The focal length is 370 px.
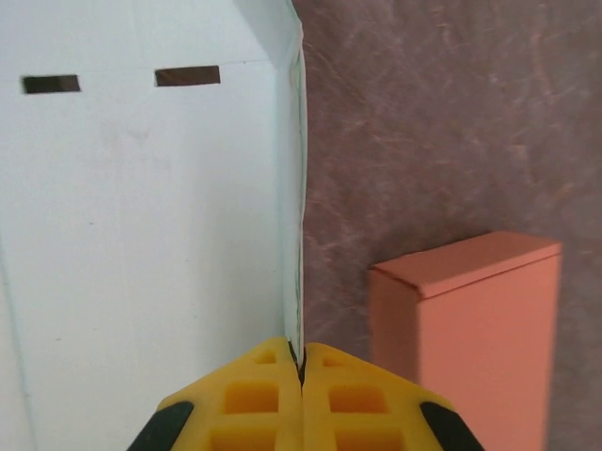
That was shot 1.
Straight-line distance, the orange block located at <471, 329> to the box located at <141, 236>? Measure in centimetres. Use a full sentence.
The direct distance between the orange block located at <471, 329> and the box located at <141, 236> works out to 16.2 centimetres.
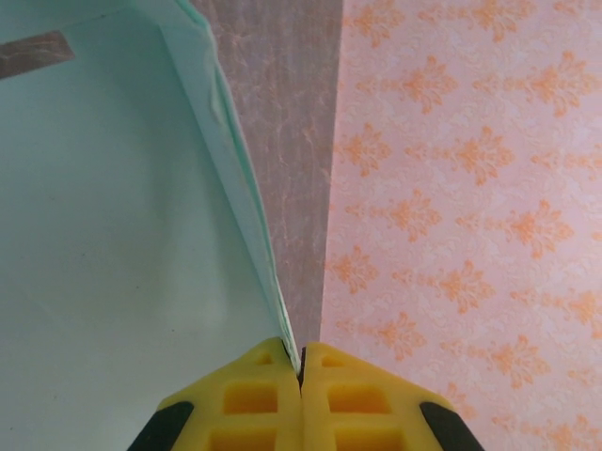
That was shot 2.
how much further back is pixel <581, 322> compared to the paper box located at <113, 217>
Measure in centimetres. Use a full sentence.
From the viewpoint, pixel <581, 322> is farther than the paper box located at <113, 217> by approximately 20.7 centimetres.
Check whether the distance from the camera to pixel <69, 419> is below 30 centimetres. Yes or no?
yes
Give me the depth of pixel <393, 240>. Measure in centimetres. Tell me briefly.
Looking through the camera, pixel <393, 240> is about 42.4 centimetres away.
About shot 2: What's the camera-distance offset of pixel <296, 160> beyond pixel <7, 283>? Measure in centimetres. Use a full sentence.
Along the viewing axis, pixel <296, 160> lies beyond pixel <7, 283> by 21.1 centimetres.
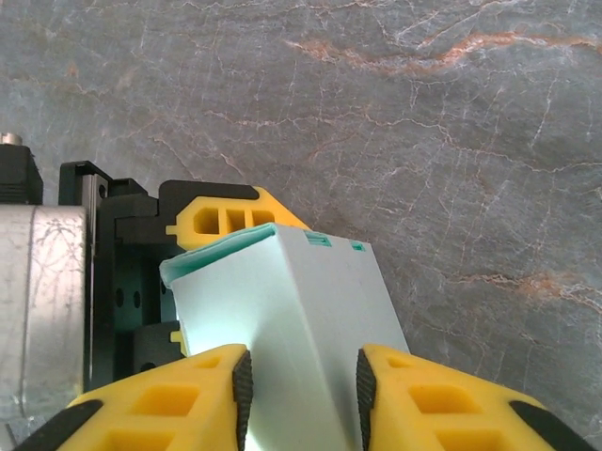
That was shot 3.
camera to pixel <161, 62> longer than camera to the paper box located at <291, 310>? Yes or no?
yes
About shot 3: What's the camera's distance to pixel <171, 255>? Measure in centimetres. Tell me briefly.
Pixel <171, 255> is at a depth of 14.7 centimetres.
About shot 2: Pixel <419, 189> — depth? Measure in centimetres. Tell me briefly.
Pixel <419, 189> appears at a camera distance of 40.8 centimetres.
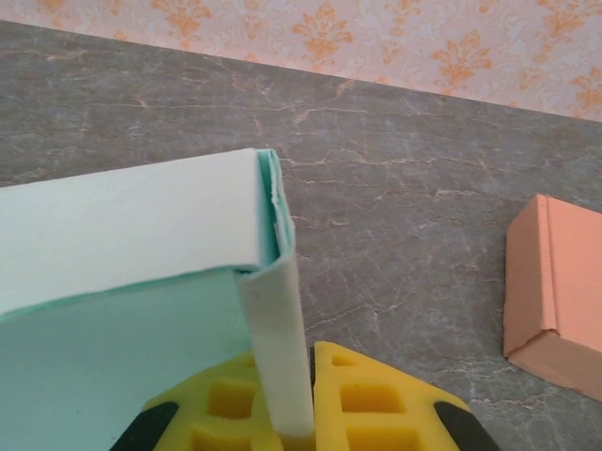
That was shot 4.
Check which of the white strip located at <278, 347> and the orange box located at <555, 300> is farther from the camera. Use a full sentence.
Between the white strip located at <278, 347> and the orange box located at <555, 300>, the more distant from the lens is the orange box.
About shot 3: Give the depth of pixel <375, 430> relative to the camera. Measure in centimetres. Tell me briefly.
The depth of pixel <375, 430> is 7.0 centimetres.
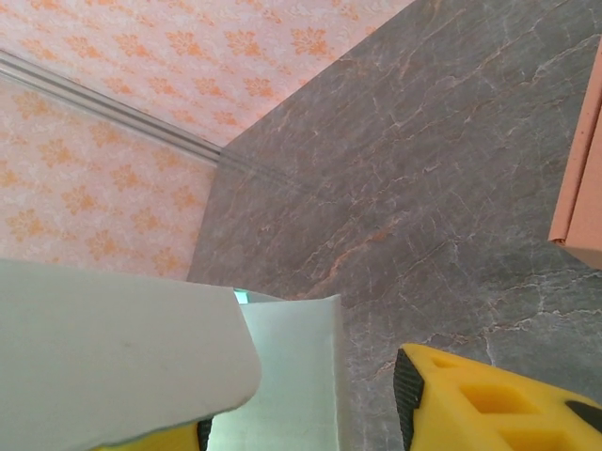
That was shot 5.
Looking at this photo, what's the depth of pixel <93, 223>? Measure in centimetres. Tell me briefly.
Looking through the camera, pixel <93, 223> is about 70.1 centimetres away.
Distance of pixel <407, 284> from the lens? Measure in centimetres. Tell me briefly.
From the lens, pixel <407, 284> is about 26.9 centimetres away.
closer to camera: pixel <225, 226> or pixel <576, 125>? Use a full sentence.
Measured from the camera, the closer of pixel <225, 226> and pixel <576, 125> is pixel <576, 125>.
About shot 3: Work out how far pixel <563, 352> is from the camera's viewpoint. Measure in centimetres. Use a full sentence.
From where the picture was taken, pixel <563, 352> is about 14.5 centimetres away.
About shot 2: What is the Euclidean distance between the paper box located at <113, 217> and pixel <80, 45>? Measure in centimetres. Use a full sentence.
The actual distance between the paper box located at <113, 217> and pixel <80, 45> is close to 6.8 centimetres.
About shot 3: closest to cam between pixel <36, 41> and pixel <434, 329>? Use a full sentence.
Weighing pixel <36, 41> against pixel <434, 329> for camera distance, the nearer is pixel <434, 329>.
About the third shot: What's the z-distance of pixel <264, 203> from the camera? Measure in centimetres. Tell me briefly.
In camera coordinates, pixel <264, 203> has a depth of 15.3 centimetres.
